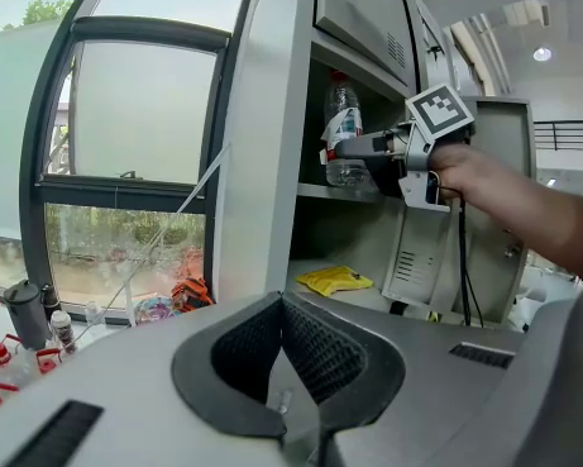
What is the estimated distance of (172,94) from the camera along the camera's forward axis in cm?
69.2

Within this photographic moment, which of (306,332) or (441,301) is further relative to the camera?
(441,301)

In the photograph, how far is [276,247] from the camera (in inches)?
9.64

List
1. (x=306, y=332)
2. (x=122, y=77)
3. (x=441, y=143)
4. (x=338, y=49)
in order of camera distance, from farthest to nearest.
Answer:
(x=122, y=77) > (x=338, y=49) > (x=441, y=143) > (x=306, y=332)

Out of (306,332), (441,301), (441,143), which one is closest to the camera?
(306,332)

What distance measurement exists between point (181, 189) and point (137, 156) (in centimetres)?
31.8

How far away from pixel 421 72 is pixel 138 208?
3.582 feet

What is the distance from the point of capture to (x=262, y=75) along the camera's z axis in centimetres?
28.6

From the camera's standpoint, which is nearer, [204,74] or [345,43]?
[345,43]

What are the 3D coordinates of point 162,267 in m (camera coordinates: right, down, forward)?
(-0.659, 0.195, 0.873)

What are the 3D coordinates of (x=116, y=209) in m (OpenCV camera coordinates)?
(-0.819, -0.086, 0.695)

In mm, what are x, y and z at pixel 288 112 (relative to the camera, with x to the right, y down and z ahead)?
(-1, -150, 208)

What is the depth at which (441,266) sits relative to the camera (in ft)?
1.056

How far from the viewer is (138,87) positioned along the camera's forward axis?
60.8cm

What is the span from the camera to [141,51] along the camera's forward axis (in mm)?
533

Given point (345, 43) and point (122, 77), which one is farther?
point (122, 77)

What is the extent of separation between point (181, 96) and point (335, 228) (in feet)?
3.139

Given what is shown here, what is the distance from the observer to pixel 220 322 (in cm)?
7.2

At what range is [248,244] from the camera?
324 millimetres

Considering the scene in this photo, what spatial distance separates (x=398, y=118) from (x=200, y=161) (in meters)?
0.844

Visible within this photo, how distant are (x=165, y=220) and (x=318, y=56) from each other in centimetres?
90.7

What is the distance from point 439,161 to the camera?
20.2cm

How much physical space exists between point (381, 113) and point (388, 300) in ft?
1.461
